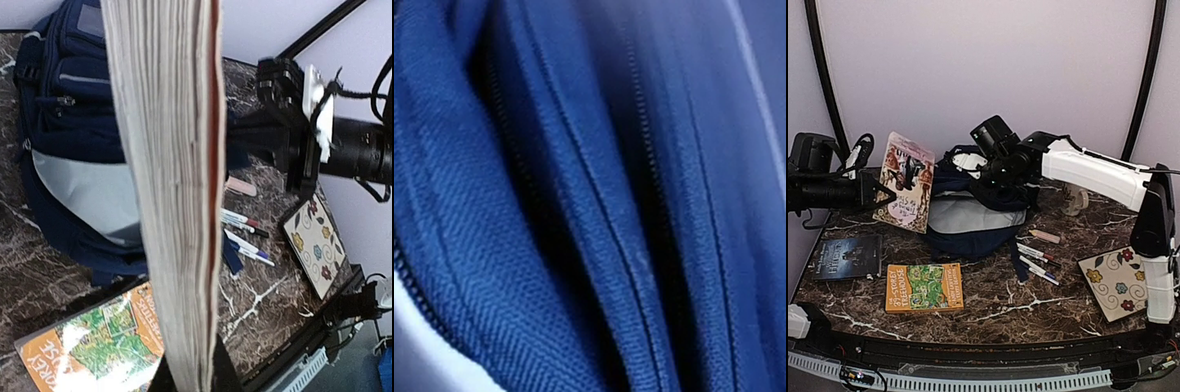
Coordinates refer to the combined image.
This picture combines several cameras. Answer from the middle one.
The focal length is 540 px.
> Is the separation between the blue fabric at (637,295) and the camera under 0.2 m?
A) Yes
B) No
A
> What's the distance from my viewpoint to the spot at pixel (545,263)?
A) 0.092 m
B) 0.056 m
A
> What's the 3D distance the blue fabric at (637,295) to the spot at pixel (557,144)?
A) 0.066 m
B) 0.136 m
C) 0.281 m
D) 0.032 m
D
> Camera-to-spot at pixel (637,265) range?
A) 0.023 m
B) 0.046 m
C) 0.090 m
C
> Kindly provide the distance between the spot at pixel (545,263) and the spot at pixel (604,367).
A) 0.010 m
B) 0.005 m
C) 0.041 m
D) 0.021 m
D
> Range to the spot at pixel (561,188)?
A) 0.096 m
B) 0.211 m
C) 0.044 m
A
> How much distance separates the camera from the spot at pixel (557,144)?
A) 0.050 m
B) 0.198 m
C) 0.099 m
C
